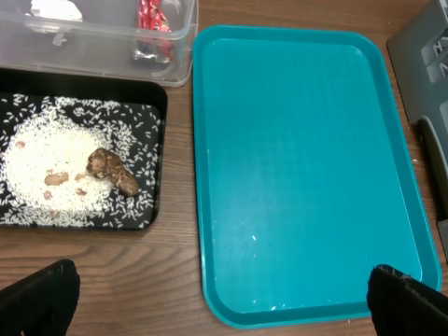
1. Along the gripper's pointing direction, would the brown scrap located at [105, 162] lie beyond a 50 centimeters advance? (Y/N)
N
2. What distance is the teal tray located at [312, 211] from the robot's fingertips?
About 320 millimeters.
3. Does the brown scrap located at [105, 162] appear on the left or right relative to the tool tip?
Hmm, left.
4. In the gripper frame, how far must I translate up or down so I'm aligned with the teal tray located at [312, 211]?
The up/down move of the end effector in its own frame that lines it up with the teal tray located at [312, 211] is 151 millimeters down.
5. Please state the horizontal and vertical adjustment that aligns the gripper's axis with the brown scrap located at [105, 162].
Move the gripper 137 millimeters left and 74 millimeters down.
